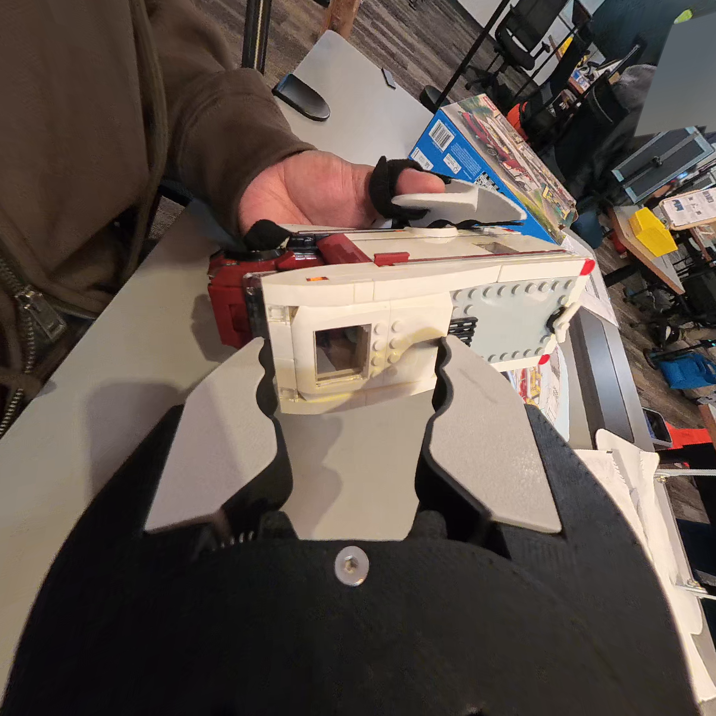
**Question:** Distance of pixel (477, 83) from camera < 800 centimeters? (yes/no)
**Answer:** Yes.

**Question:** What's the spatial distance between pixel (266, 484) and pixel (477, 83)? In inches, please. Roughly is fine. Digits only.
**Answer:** 213

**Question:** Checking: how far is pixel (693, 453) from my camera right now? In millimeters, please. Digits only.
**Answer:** 1312

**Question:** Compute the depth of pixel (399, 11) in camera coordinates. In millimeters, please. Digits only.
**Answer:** 3496

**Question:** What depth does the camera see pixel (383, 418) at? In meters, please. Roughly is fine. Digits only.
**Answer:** 0.27

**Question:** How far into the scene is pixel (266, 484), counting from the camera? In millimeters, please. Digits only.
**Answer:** 69

